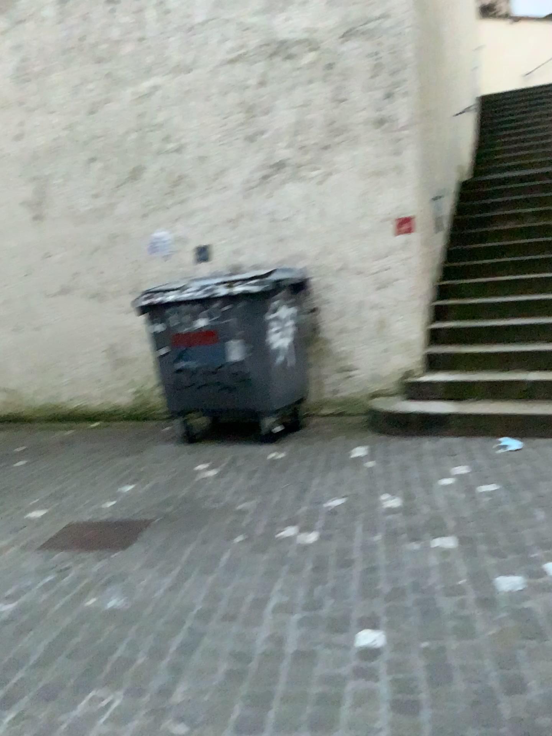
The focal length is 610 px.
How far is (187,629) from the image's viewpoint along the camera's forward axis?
2.35m

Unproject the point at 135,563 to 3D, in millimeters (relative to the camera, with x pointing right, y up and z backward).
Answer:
(-671, -979, -2924)

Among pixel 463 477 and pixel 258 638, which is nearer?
pixel 258 638

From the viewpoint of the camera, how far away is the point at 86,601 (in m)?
2.63

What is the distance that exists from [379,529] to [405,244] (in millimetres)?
2526

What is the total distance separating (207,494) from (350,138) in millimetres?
3013

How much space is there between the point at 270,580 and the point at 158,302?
2.83 metres

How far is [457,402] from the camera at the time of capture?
4422mm

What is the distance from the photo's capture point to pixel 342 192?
4902 millimetres

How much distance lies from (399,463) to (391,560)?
122 centimetres

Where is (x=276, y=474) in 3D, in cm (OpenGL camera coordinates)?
(1, -73, -390)

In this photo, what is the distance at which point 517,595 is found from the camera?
235 centimetres

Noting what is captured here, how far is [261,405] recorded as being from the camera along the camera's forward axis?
459 cm

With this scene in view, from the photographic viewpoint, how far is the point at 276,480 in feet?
12.5

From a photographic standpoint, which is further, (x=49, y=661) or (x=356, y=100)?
(x=356, y=100)

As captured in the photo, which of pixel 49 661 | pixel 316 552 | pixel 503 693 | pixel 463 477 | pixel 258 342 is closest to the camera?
pixel 503 693

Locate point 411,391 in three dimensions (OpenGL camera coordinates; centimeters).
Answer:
(104, -24, -464)

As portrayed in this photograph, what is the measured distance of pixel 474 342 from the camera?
4.94m

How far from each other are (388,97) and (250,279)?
1.77 meters

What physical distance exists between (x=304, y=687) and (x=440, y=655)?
48 cm

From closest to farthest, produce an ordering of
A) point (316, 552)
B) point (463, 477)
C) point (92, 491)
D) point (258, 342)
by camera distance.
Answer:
point (316, 552), point (463, 477), point (92, 491), point (258, 342)

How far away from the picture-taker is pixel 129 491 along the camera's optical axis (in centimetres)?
389

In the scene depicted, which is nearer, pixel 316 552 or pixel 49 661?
pixel 49 661
